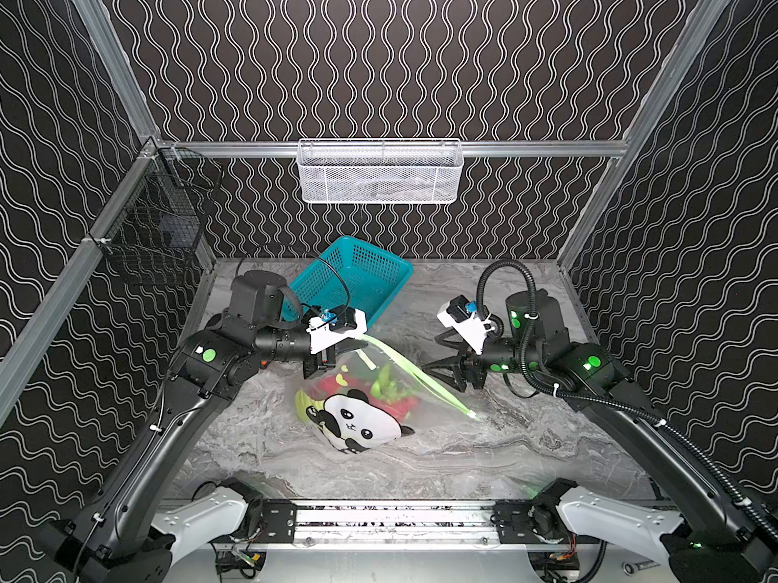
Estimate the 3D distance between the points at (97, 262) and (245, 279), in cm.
43.4
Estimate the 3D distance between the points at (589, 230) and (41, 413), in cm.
137.8
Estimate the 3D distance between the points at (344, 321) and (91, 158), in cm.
66.2
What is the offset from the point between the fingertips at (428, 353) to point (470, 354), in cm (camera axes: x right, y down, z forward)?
5.1, -1.2, -8.6
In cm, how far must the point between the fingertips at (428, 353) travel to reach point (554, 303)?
23.9
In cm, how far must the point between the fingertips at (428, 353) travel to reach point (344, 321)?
24.9
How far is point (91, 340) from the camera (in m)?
0.75
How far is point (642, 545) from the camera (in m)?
0.51
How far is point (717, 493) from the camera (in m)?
0.40
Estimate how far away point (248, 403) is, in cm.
93.0
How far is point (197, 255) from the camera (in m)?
1.22
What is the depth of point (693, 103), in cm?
77.5
